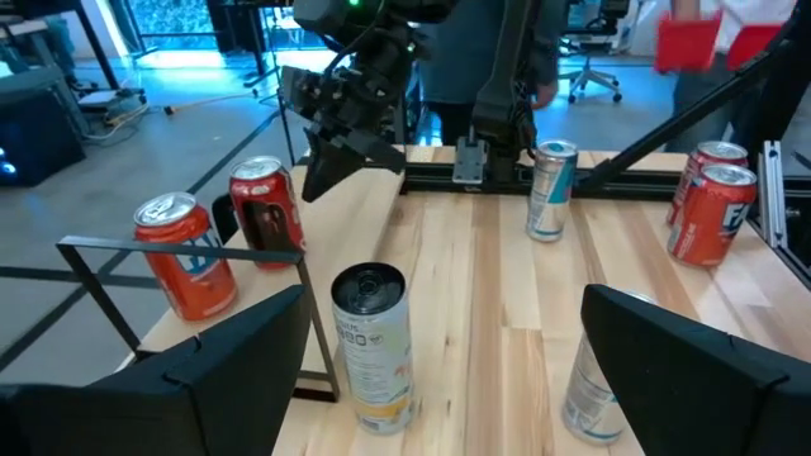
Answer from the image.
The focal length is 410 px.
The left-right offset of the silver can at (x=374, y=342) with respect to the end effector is 3.5 centimetres left.
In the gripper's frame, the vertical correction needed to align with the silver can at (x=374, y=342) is 11.8 centimetres down.
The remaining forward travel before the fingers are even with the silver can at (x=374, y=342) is 15.0 centimetres.
